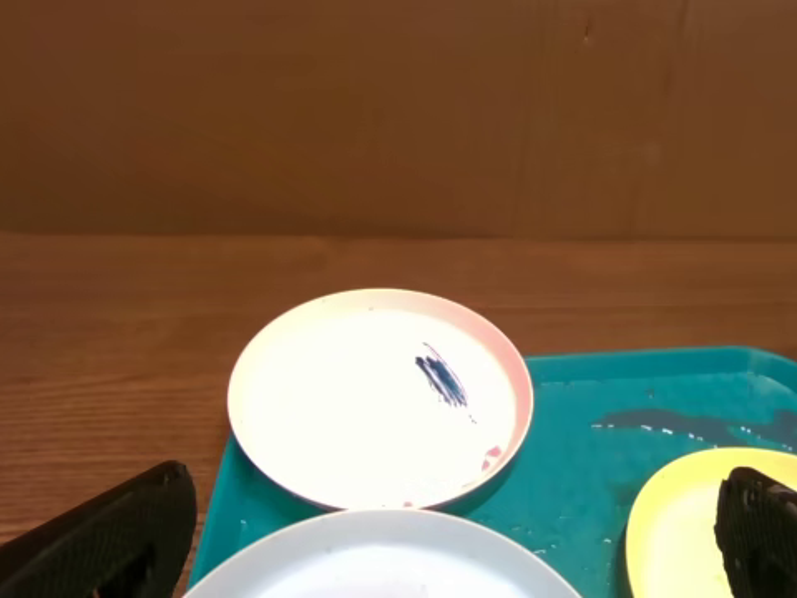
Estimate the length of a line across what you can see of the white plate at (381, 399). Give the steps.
Actual size ≈ 18.2 cm
Edge pixels: (228, 399), (532, 399)
Size in pixels = 532 - 228 = 304 px
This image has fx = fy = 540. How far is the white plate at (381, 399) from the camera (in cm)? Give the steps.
Distance from the camera = focal length * actual size / size in pixels = 540 * 18.2 / 304 = 32.3 cm
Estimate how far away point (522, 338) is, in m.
0.448
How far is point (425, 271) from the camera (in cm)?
54.4
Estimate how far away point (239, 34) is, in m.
0.507
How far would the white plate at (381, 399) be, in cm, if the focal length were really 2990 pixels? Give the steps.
Distance from the camera = focal length * actual size / size in pixels = 2990 * 18.2 / 304 = 179.0 cm
